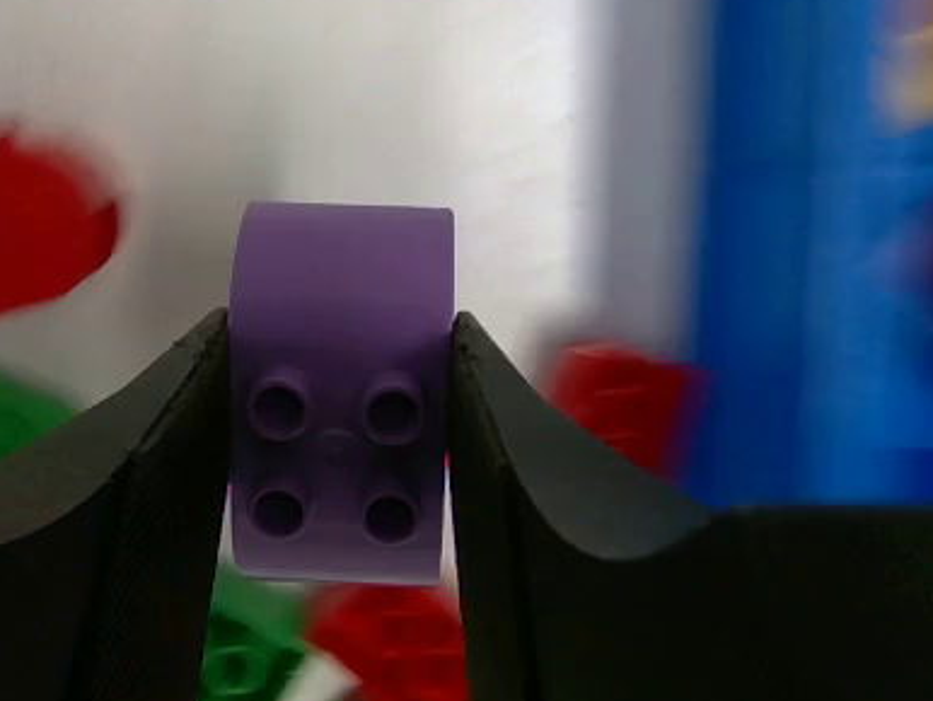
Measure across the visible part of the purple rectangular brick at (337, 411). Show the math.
Actual size ≈ 5.4 cm
Edge pixels: (332, 577), (345, 205)
Apparent size = √((345 − 332)² + (577 − 205)²) = 372 px
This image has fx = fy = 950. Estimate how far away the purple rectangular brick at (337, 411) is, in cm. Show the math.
Distance from the camera = focal length × actual size / apparent size = 950 × 5.4 / 372 = 13.8 cm
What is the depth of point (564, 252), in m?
0.265
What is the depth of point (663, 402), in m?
0.247
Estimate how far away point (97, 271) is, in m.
0.257
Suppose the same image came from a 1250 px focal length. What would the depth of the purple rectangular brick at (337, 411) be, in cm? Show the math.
Distance from the camera = focal length × actual size / apparent size = 1250 × 5.4 / 372 = 18.1 cm
